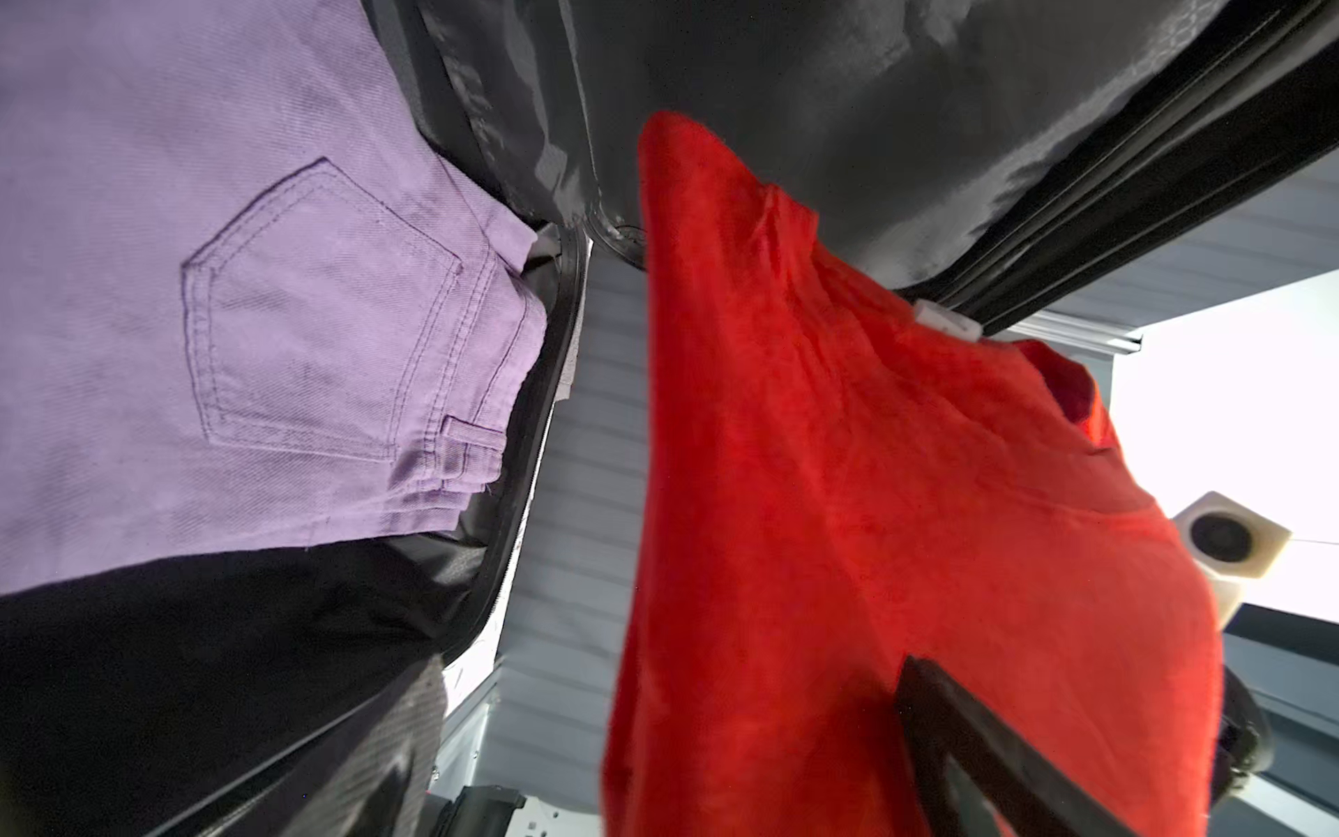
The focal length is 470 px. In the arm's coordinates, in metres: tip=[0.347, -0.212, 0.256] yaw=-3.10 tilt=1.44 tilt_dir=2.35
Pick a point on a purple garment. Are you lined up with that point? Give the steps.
Purple garment: pixel (272, 326)
Spot straight below the gripper: (666, 691)
Error right in the image: about 0.082 m, ignoring height (the point only appears left of the landing spot because of the viewpoint)
Error up in the image: about -0.079 m, ignoring height (the point only appears above the landing spot because of the viewpoint)
Image right, in the arm's axes = (cos(yaw), sin(yaw)) = (cos(-3.10), sin(-3.10)) = (-0.999, -0.042)
Image up, in the arm's axes = (-sin(yaw), cos(yaw)) = (0.042, -0.999)
Move = error right * image right + error up * image up = 0.082 * (-0.999, -0.042) + (-0.079) * (0.042, -0.999) = (-0.085, 0.075) m
Target = tip + move = (0.347, -0.212) + (-0.085, 0.075) = (0.262, -0.137) m
Length of the move = sqrt((-0.085)^2 + 0.075^2) = 0.113 m
Lined up (within 0.02 m)? 0.113 >= 0.02, so no
